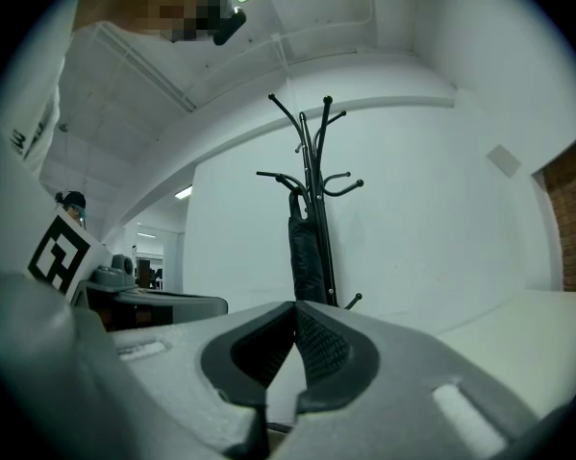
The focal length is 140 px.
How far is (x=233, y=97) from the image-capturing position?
145.9 cm

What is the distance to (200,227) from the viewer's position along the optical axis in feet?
3.48

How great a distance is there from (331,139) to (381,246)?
2.359 ft

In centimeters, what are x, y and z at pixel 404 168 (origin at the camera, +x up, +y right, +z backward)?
(33.6, 63.4, -62.4)

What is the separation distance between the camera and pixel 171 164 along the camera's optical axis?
1.57 meters

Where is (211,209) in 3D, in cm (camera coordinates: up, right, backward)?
(15.5, -59.8, -105.7)

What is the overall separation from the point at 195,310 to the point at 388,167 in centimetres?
93.1

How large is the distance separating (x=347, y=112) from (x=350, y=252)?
99.3cm

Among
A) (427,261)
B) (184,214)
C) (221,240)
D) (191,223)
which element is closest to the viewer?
(427,261)

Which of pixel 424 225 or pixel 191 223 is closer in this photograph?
pixel 424 225

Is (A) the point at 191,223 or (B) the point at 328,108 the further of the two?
(A) the point at 191,223

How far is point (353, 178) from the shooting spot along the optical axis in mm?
717

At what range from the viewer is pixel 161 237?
3212 millimetres

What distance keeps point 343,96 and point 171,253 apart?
435.4 centimetres

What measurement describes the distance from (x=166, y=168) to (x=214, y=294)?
75.47 inches

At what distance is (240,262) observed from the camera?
2.749ft

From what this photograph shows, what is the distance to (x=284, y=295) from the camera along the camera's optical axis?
699 mm

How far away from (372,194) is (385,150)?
31.7 centimetres

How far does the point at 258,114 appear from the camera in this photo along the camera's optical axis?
1.11 metres

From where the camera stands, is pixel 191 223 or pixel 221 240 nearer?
pixel 221 240

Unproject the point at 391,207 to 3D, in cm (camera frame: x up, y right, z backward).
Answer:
(10.7, 50.8, -61.3)

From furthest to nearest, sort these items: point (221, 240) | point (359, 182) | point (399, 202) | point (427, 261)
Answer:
1. point (221, 240)
2. point (399, 202)
3. point (427, 261)
4. point (359, 182)

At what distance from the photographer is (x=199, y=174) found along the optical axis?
4.155 feet
